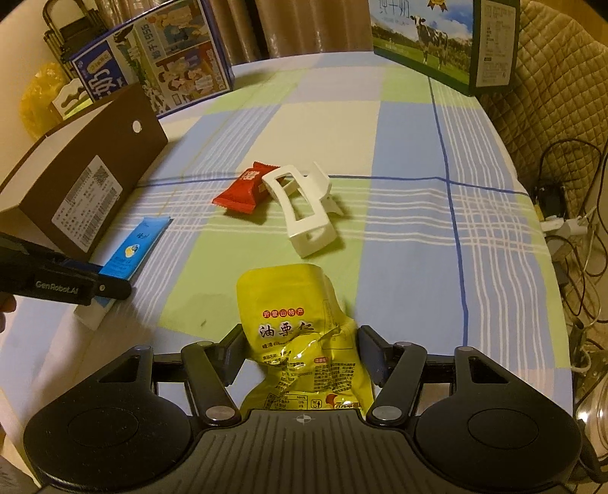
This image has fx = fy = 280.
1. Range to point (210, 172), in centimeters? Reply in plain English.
Point (210, 172) appears at a camera distance of 30.5 centimetres.
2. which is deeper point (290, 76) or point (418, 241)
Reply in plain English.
Of point (290, 76) and point (418, 241), the more remote from the camera is point (290, 76).
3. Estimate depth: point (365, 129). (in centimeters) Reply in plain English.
From the look of it, point (365, 129) is 29.7 centimetres from the camera.
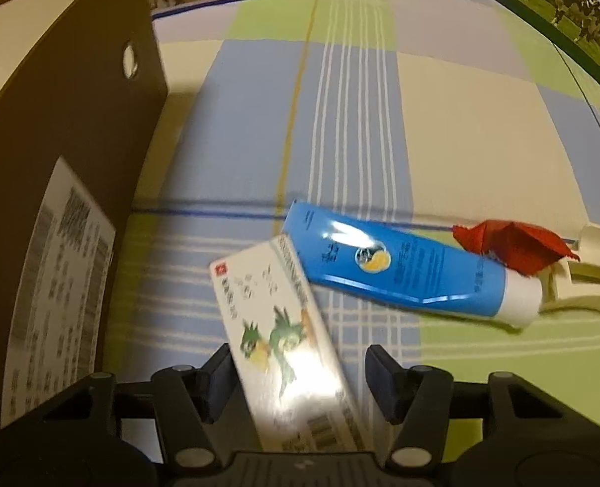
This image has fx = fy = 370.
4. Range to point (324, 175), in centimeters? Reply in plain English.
Point (324, 175) appears at a camera distance of 20.4 centimetres.
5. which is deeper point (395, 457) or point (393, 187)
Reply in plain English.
Of point (395, 457) and point (393, 187), the more remote from the camera is point (393, 187).
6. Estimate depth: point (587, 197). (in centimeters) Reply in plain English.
From the look of it, point (587, 197) is 21.6 centimetres from the camera.
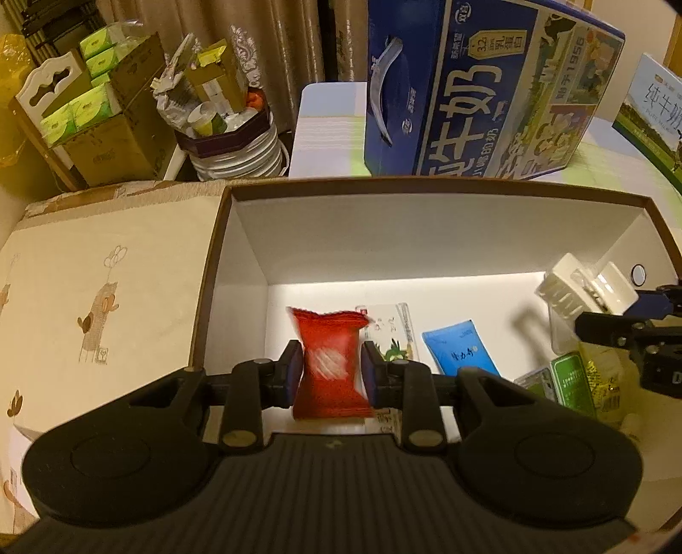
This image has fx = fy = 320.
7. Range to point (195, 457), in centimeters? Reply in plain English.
Point (195, 457) appears at a camera distance of 5.1 centimetres.
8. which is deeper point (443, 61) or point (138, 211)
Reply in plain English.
Of point (443, 61) and point (138, 211), the more remote from the camera is point (138, 211).
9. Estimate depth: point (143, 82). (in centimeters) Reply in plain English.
From the look of it, point (143, 82) is 65.2 centimetres from the camera.
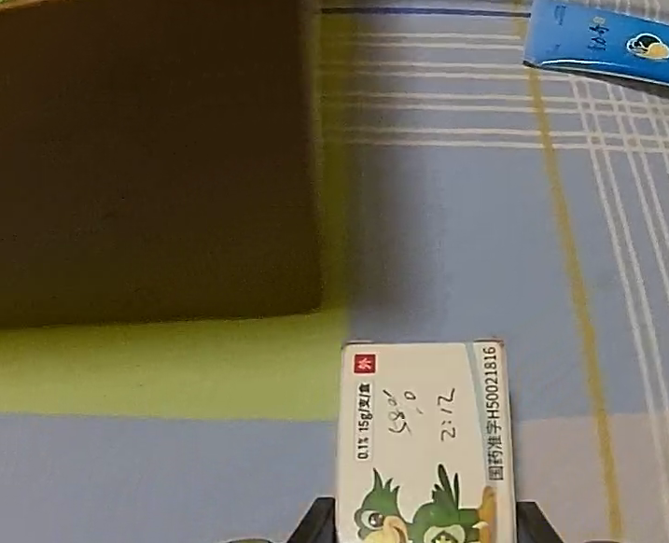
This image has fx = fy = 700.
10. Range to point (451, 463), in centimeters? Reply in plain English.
Point (451, 463) appears at a camera distance of 13.4 centimetres.
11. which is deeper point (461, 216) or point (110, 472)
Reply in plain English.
Of point (461, 216) and point (110, 472), the more remote from the camera is point (461, 216).
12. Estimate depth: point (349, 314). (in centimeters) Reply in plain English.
From the look of it, point (349, 314) is 19.5 centimetres from the camera.
